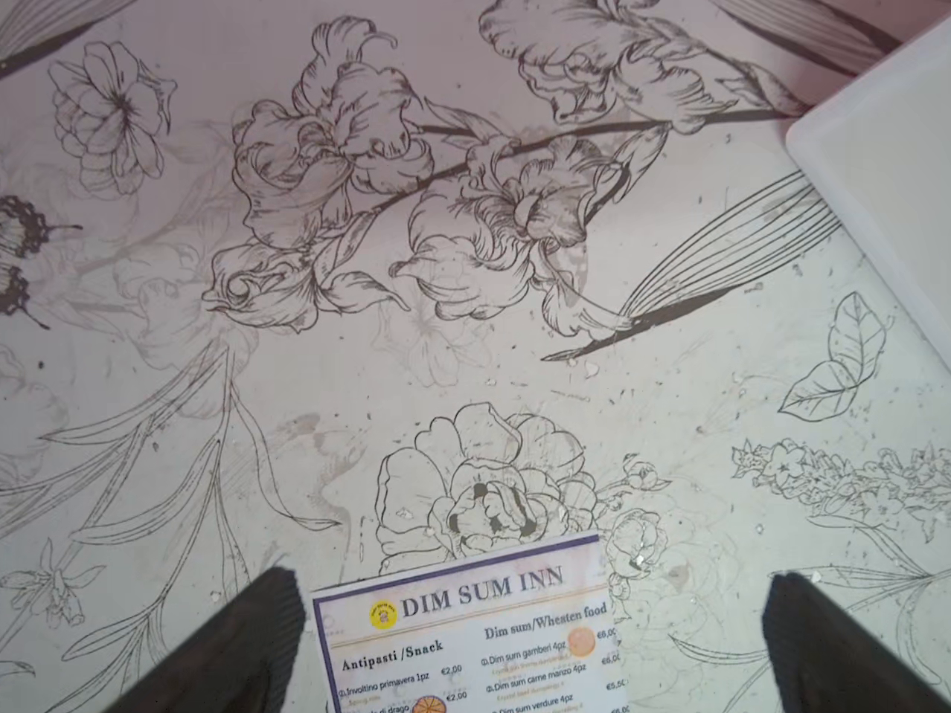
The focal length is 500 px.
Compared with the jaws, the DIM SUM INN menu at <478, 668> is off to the left.
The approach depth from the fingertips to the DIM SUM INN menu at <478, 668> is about 0.081 meters.
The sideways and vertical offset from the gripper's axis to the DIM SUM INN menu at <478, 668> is 0.027 meters left and 0.162 meters down.
